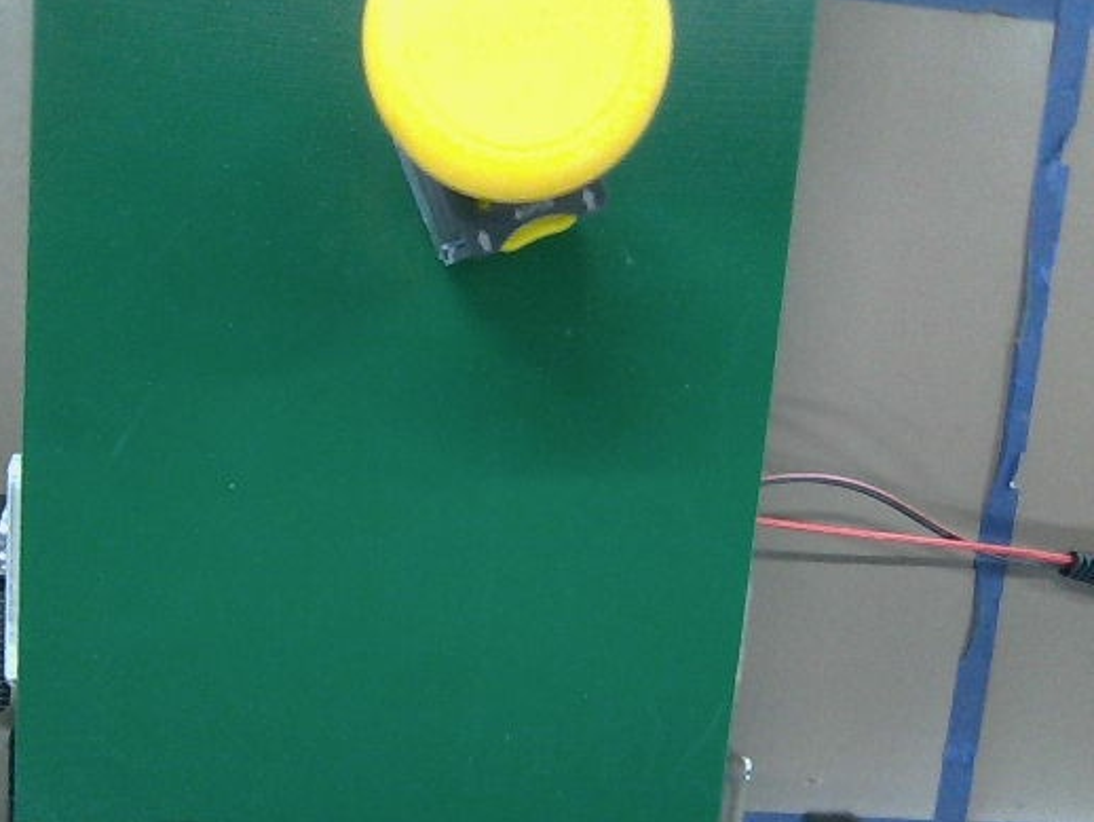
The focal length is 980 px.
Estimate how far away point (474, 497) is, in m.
0.199
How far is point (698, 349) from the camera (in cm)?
19.5
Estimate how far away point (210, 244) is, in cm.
19.0
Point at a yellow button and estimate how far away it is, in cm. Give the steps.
Position in the image: (518, 64)
Endpoints: (383, 121), (651, 121)
Span in pixels = 651 - 383 = 268 px
Real span ≈ 3.7 cm
Distance = focal length * real span / span in pixels = 980 * 3.7 / 268 = 13.5 cm
